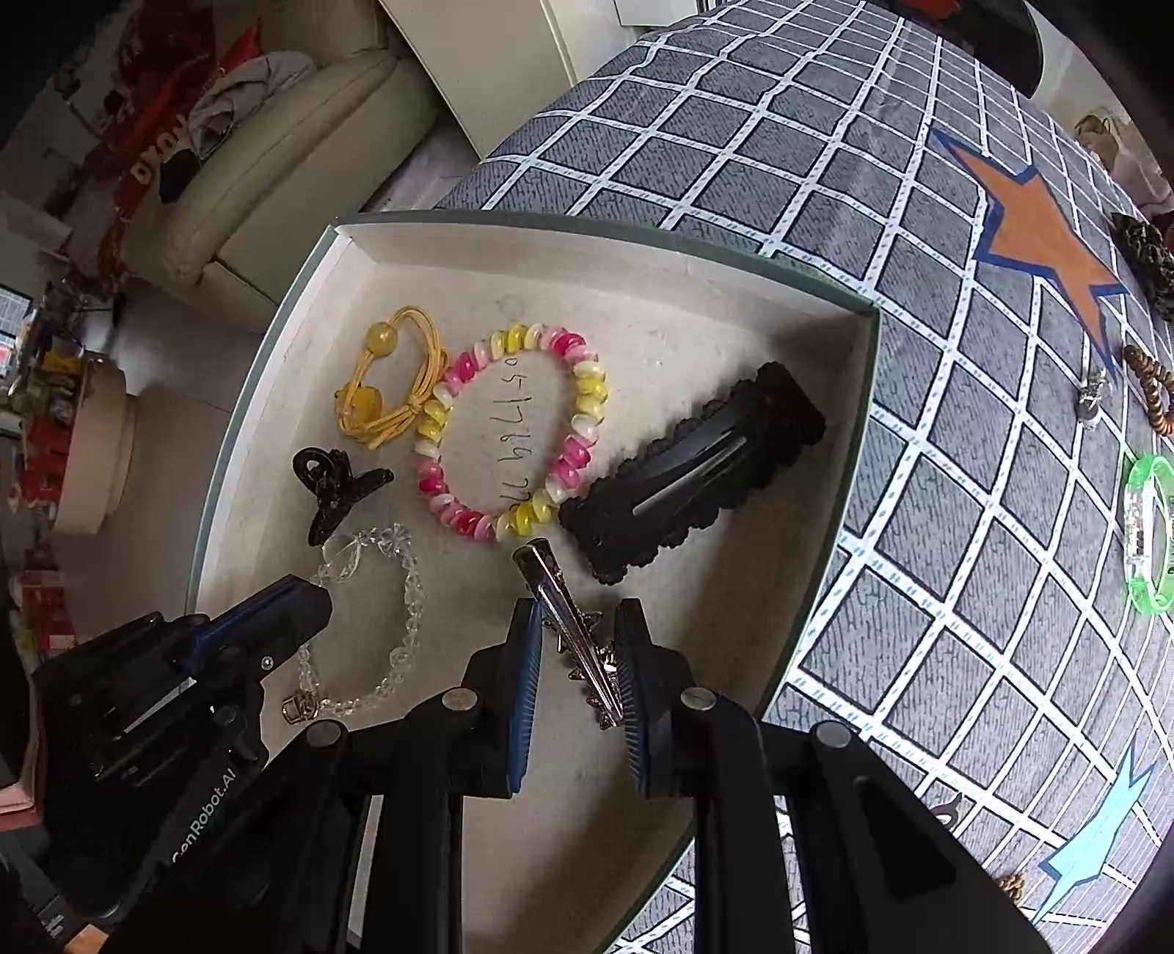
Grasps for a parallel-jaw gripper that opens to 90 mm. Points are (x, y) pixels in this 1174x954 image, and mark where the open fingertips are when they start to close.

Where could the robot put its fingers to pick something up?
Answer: [[313, 440], [362, 536]]

